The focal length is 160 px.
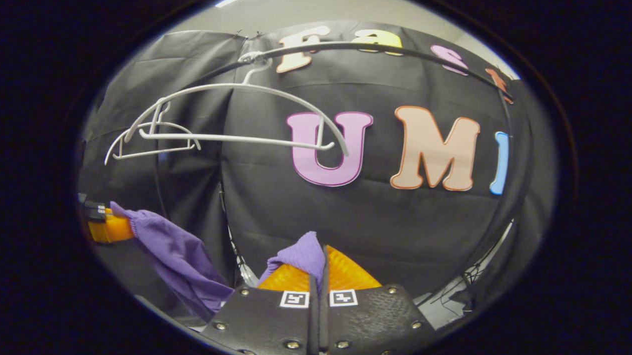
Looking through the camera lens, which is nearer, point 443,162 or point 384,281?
point 443,162

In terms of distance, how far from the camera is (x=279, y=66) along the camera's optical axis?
1.735 ft

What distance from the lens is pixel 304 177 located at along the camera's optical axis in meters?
0.572

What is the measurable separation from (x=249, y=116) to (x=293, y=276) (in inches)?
26.52

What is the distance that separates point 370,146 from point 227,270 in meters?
1.013

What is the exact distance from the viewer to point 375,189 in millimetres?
492

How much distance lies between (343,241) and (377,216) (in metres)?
0.172

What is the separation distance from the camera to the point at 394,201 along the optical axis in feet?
1.563

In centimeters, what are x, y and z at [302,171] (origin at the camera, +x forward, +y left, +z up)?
(57.2, 4.9, 2.5)

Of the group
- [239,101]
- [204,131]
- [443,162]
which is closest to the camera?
[443,162]

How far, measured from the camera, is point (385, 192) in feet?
1.582

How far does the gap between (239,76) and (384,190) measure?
0.859 meters

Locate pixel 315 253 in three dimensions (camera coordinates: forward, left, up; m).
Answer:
(0.111, 0.001, -0.067)

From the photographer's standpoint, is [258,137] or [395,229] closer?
[395,229]

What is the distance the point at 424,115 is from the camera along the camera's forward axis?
0.381 m

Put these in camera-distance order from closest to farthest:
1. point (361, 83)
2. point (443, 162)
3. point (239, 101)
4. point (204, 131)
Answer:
point (443, 162)
point (361, 83)
point (204, 131)
point (239, 101)

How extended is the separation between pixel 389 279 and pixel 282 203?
0.621 m

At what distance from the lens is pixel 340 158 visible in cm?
52.9

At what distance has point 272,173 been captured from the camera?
607 millimetres

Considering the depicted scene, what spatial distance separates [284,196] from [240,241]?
1.286ft

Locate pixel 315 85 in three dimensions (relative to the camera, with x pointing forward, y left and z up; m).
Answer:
(0.501, 0.003, 0.391)

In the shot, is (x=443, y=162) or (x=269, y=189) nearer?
(x=443, y=162)

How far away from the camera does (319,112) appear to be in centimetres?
24.0
